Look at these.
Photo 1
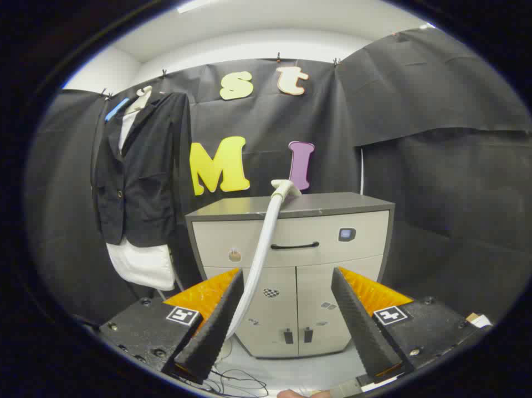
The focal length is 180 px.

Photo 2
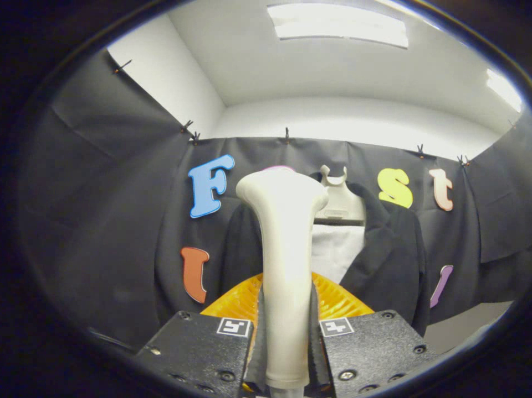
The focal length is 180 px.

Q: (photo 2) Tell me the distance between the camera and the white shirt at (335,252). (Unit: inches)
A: 10.6 in
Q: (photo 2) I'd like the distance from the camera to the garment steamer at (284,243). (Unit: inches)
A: 4.7 in
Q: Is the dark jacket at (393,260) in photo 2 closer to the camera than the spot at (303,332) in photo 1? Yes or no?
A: yes
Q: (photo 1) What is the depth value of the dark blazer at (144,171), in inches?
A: 18.4 in
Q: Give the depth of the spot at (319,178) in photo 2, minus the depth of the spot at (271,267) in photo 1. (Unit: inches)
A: -2.5 in
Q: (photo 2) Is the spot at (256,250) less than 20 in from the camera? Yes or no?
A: yes
